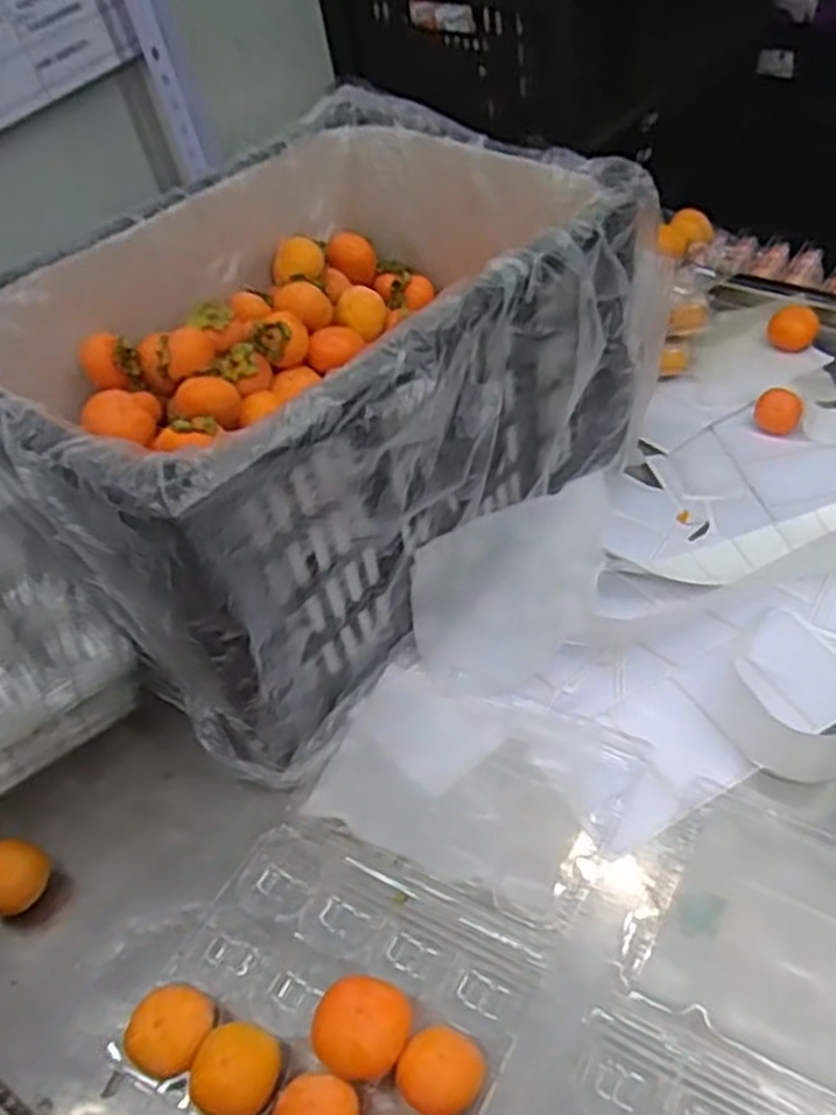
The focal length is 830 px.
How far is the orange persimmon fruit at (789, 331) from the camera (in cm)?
96.6
